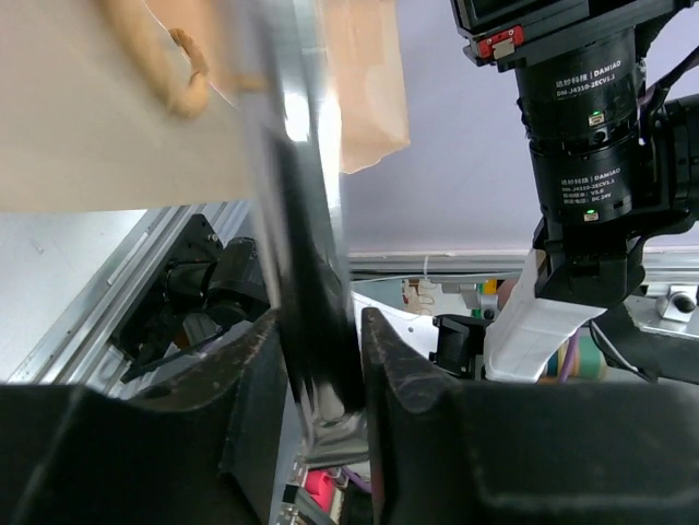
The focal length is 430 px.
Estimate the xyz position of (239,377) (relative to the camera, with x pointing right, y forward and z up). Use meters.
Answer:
(-0.022, 0.091, -0.024)

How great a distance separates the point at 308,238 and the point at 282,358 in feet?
0.13

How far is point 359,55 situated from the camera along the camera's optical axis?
0.25 meters

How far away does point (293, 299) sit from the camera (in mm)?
120

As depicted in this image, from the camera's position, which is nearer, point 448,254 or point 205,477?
point 205,477

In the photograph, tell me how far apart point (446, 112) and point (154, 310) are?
448 millimetres

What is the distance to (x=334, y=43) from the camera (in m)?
0.24

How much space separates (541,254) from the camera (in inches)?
13.16

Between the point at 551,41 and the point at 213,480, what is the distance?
0.22 metres

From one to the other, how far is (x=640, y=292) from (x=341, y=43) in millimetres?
684

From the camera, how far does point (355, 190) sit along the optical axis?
0.71 m

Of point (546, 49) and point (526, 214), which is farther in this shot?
point (526, 214)

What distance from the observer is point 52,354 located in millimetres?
379

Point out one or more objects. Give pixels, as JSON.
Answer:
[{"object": "bag wall", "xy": [109, 131]}]

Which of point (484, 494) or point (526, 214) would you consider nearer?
point (484, 494)

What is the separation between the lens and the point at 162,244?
0.50m

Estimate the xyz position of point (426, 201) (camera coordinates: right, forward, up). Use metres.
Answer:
(0.138, 0.697, 0.105)

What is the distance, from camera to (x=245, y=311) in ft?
1.44
